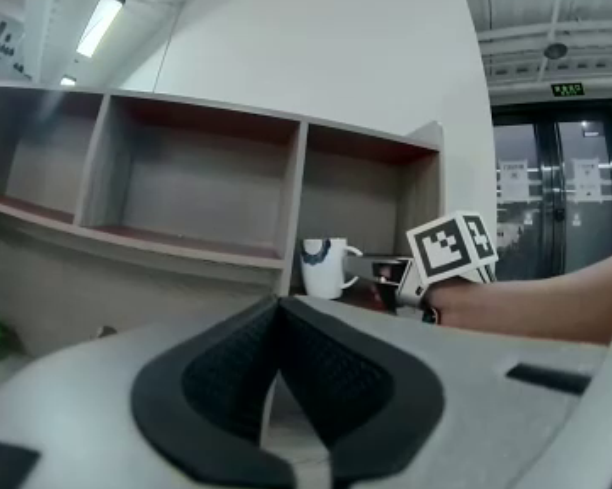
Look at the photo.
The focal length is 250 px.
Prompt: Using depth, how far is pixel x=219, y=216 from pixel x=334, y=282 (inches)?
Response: 9.4 inches

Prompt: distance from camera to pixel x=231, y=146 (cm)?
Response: 44.4 centimetres

